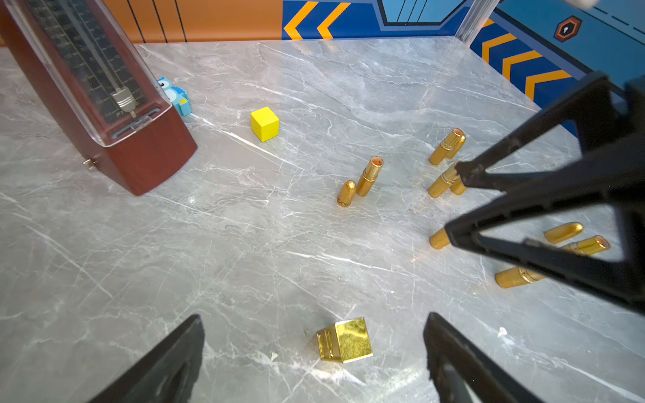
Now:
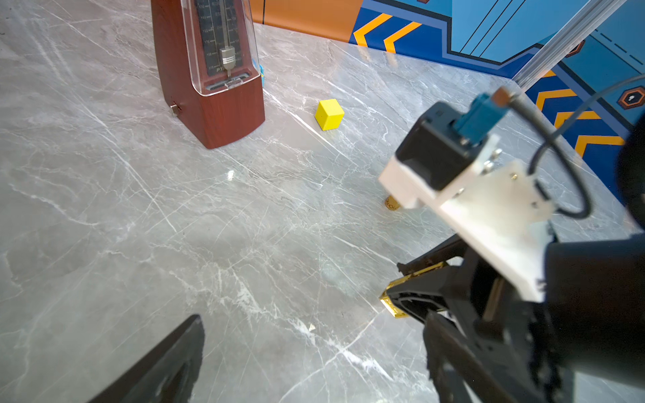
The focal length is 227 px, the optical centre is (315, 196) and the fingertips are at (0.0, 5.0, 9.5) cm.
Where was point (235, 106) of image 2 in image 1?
[151, 145]
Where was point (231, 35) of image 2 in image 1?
[120, 74]
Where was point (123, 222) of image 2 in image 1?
[50, 303]
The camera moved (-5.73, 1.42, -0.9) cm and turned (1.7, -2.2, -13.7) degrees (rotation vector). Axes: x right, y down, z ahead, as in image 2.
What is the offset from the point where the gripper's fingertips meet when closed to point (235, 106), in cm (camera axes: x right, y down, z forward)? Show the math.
Same point in image 1: (151, 145)
Lens distortion: small
Without the rotation = (151, 145) rotated by (-1.7, 2.2, 13.7) degrees = (180, 118)
Disparity in x = 180 - 235 = -55 px
Pixels from centre = 180 - 315 = -135 px
Depth = (focal length × move right - pixels from centre × move ahead) / disparity = (227 × (-5.73) - (-135) × (-0.9)) / (-55) = (-1300.71 - 121.5) / (-55) = -1422.21 / (-55) = 25.9 cm
Right of the camera ≈ -9.1 cm
Down from the camera ≈ -9.7 cm
From the fingertips = (right, down, depth) - fingertips = (-9.1, -9.7, 25.9) - (0.0, 5.0, 9.5) = (-9.1, -14.7, 16.4) cm
Between the fingers? no
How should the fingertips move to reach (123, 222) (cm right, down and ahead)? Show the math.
Same point in image 1: (50, 303)
Lens distortion: small
Without the rotation = (50, 303) rotated by (-1.7, 2.2, 13.7) degrees = (50, 243)
Disparity in x = 50 - 123 = -73 px
Pixels from centre = 50 - 315 = -265 px
Depth = (focal length × move right - pixels from centre × move ahead) / disparity = (227 × (-5.73) - (-265) × (-0.9)) / (-73) = (-1300.71 - 238.5) / (-73) = -1539.21 / (-73) = 21.1 cm
Right of the camera ≈ -17.9 cm
Down from the camera ≈ 2.2 cm
From the fingertips = (right, down, depth) - fingertips = (-17.9, 2.2, 21.1) - (0.0, 5.0, 9.5) = (-17.9, -2.8, 11.6) cm
Between the fingers? no
